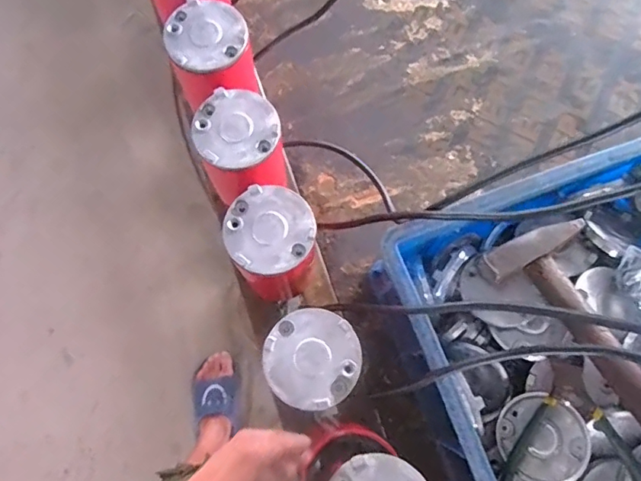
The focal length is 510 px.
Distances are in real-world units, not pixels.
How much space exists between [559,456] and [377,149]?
0.379 m

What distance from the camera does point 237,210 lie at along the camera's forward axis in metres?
0.424

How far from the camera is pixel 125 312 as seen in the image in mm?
1410

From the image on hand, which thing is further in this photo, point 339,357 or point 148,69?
point 148,69

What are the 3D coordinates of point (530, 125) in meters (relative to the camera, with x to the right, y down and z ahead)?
(0.266, -0.146, 0.635)

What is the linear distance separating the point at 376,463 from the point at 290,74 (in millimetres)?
479

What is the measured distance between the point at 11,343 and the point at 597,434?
143.1 centimetres

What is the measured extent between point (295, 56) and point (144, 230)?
0.967m

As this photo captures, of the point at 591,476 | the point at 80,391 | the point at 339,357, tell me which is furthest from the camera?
the point at 80,391

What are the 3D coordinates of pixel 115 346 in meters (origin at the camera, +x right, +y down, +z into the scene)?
(-0.547, 0.282, 1.378)

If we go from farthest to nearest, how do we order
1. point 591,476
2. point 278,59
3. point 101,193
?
point 101,193
point 278,59
point 591,476

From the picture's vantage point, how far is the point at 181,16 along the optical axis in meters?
0.469

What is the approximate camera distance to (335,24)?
2.179 feet

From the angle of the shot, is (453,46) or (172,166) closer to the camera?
(453,46)

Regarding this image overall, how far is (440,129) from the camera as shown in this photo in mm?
630

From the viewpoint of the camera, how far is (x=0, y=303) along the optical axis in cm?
140.3

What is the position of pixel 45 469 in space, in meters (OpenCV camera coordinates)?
(-0.690, 0.572, 1.307)

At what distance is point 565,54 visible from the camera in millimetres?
661

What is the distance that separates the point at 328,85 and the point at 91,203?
1.074 meters

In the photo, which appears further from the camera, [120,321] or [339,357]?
[120,321]

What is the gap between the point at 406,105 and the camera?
63.8cm

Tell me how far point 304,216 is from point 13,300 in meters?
1.298

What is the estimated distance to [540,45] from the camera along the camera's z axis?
2.173 feet
